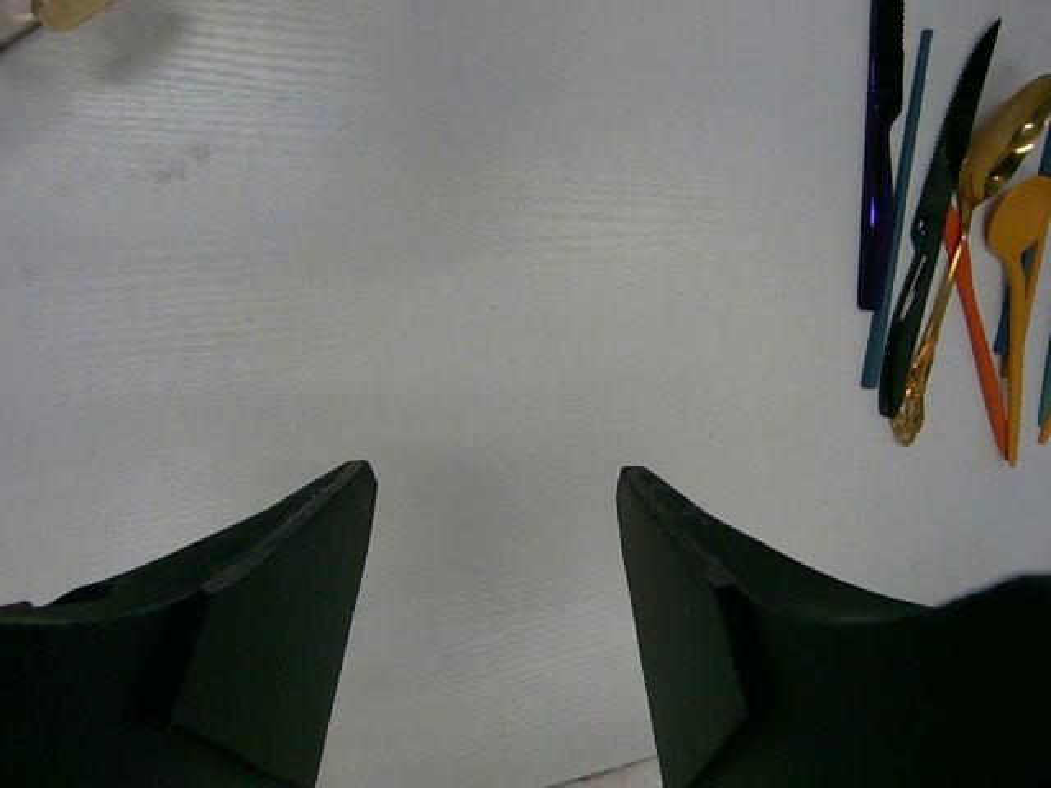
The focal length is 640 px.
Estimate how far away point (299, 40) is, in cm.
24.2
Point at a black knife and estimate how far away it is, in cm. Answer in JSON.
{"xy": [950, 148], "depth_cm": 34.0}
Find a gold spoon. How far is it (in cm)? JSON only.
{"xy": [1009, 135], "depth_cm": 32.6}
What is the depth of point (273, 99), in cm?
24.3
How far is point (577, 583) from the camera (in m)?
0.33
